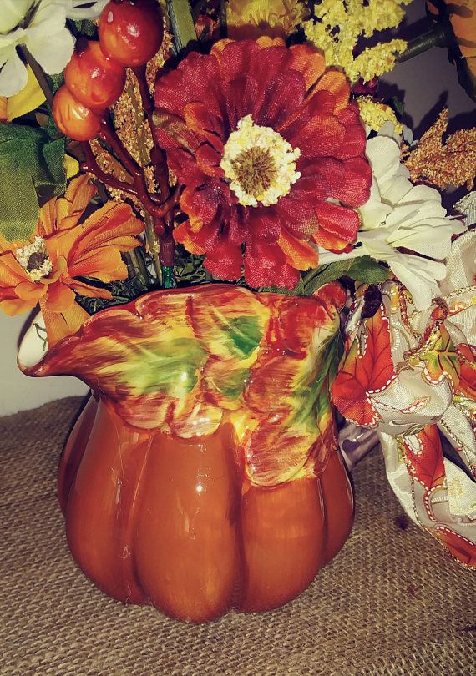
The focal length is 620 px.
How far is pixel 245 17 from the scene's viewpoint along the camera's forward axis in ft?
1.12

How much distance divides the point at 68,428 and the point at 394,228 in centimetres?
48

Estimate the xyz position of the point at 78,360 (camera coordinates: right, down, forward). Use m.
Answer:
(-0.09, 0.01, 0.36)

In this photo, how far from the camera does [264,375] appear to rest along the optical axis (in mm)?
369

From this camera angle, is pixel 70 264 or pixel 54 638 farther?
pixel 54 638

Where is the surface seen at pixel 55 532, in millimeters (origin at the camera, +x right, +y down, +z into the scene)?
(-167, 178, 565)

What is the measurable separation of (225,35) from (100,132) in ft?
0.33

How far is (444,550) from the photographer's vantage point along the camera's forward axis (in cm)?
56

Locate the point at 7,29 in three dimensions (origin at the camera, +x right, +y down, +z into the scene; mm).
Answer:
(-111, -149, 298)

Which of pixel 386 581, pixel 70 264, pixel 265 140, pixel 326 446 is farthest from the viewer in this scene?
pixel 386 581

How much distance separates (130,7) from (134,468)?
0.27 meters

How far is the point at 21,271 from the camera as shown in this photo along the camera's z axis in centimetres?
37

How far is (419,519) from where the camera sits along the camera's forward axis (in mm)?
551

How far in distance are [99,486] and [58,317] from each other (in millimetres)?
121

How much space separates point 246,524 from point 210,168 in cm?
24

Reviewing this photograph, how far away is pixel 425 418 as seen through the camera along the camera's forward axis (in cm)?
45

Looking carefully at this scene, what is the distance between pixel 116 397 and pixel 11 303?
3.3 inches

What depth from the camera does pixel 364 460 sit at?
26.8 inches

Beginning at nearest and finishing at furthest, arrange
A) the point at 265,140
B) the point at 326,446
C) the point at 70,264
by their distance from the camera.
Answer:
1. the point at 265,140
2. the point at 70,264
3. the point at 326,446

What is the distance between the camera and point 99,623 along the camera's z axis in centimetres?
47

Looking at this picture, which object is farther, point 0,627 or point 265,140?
point 0,627

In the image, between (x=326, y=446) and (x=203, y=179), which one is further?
(x=326, y=446)

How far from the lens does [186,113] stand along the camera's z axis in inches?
11.6
